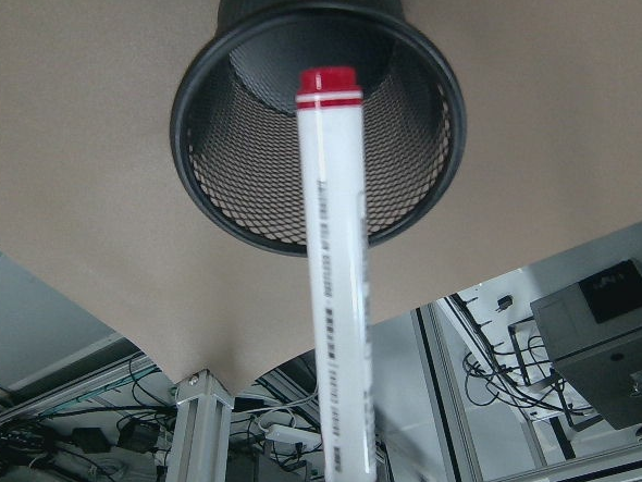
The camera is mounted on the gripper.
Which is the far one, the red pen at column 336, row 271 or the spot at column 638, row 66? the spot at column 638, row 66
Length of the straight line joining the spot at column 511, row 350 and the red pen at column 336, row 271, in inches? approximately 69.9 in
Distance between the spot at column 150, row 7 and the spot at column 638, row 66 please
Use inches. approximately 9.5 in
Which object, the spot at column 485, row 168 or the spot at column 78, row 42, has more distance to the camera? the spot at column 485, row 168
